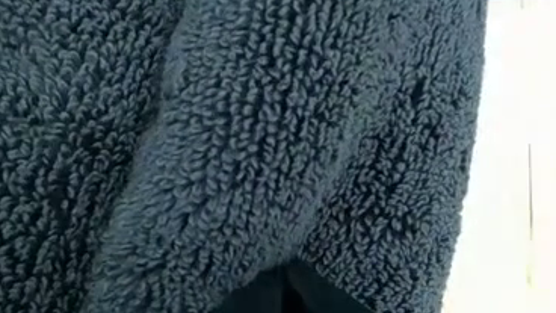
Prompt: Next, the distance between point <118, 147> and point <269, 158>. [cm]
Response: 3.2

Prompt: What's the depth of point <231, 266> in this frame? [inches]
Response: 3.8

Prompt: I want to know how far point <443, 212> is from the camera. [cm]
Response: 11.5

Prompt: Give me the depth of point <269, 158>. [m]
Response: 0.102

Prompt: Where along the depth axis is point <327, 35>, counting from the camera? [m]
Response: 0.110

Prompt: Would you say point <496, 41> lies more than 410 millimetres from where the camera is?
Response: nope

